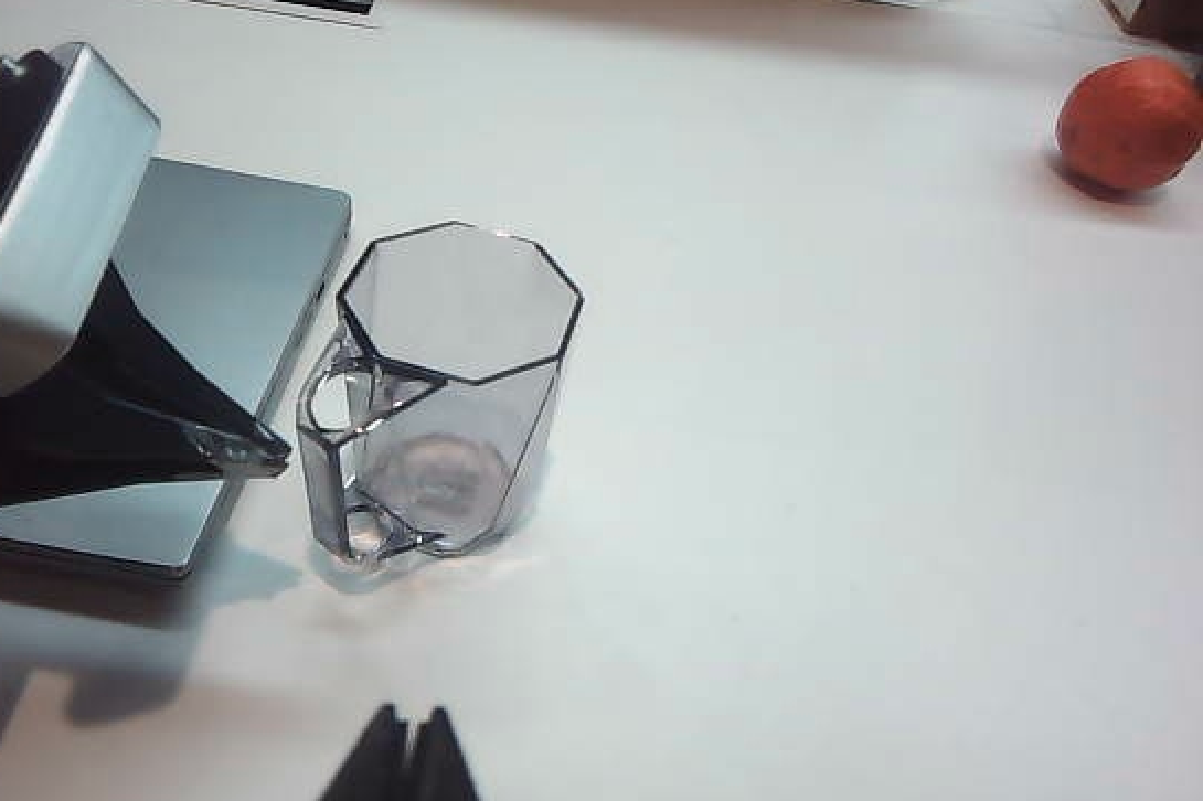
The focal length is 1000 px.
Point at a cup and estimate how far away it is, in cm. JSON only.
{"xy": [424, 407], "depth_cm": 31.2}
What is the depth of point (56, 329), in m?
0.189
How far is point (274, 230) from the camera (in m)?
0.472
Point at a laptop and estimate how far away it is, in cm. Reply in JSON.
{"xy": [224, 257], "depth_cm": 45.4}
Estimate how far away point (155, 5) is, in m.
0.657
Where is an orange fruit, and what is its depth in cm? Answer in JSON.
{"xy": [1131, 118], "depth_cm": 57.8}
